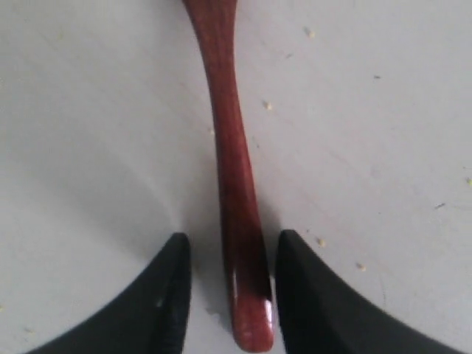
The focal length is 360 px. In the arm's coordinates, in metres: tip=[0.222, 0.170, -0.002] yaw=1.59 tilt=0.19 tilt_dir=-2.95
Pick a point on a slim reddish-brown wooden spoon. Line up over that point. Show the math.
Slim reddish-brown wooden spoon: pixel (212, 16)
Spot straight below the gripper: (233, 250)
Gap right in the image ≈ -0.009 m
Gap up in the image ≈ 0.076 m
Image right, in the arm's axes = (cos(yaw), sin(yaw)) = (cos(1.59), sin(1.59)) = (-0.019, 1.000)
Image up, in the arm's axes = (-sin(yaw), cos(yaw)) = (-1.000, -0.019)
Move = gap right × image right + gap up × image up = -0.009 × (-0.019, 1.000) + 0.076 × (-1.000, -0.019) = (-0.076, -0.010) m
Goal = tip + move = (0.222, 0.170) + (-0.076, -0.010) = (0.146, 0.160) m
Distance to move = √((-0.076)² + (-0.010)²) = 0.077 m
Lined up before the move (within 0.02 m)? 0.077 ≥ 0.02, so no
